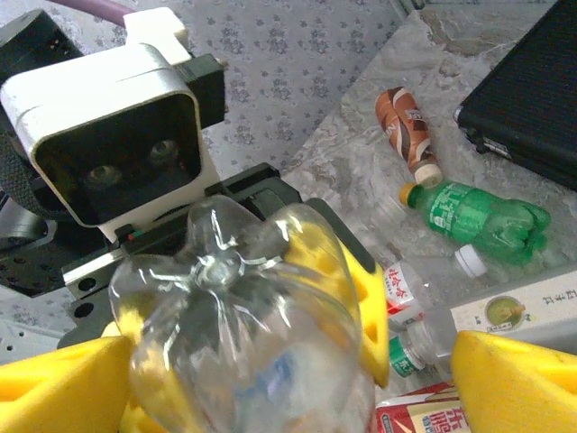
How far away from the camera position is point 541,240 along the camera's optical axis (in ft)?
1.092

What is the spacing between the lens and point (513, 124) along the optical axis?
1.170 ft

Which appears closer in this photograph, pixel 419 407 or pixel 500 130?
pixel 419 407

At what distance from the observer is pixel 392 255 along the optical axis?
46.1cm

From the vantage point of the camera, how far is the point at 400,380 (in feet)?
1.248

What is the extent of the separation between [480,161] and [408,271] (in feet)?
0.600

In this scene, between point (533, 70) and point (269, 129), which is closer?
point (533, 70)

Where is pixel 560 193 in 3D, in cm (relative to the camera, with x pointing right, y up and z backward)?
(27.8, 2.4, -35.7)

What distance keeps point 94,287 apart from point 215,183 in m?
0.063

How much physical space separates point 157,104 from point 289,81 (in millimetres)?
657

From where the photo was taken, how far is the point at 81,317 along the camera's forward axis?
4.91 inches

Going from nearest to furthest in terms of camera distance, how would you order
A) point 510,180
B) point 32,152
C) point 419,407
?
point 32,152, point 419,407, point 510,180

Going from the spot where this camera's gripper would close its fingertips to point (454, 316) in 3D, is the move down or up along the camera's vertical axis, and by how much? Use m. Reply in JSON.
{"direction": "down", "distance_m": 0.055}

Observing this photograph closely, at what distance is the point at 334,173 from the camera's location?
0.617 metres

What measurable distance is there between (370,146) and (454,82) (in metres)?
0.153

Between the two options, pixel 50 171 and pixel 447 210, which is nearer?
pixel 50 171

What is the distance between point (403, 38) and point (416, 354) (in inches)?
22.71

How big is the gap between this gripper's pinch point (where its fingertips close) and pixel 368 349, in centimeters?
2.9

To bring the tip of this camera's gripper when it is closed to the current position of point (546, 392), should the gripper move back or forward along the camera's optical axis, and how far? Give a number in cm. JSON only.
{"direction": "back", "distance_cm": 3.3}

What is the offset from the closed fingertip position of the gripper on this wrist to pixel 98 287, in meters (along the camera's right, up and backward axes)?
(-0.073, 0.009, -0.039)

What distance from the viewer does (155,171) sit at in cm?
11.0

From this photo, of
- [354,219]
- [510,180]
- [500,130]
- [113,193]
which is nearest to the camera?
[113,193]

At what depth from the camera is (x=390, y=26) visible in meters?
0.726

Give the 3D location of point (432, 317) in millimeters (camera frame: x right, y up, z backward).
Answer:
(136, -96, -335)

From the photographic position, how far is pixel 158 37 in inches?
4.01

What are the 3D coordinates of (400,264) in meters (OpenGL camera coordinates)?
(0.120, -0.052, -0.379)

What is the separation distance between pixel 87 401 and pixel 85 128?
0.198ft
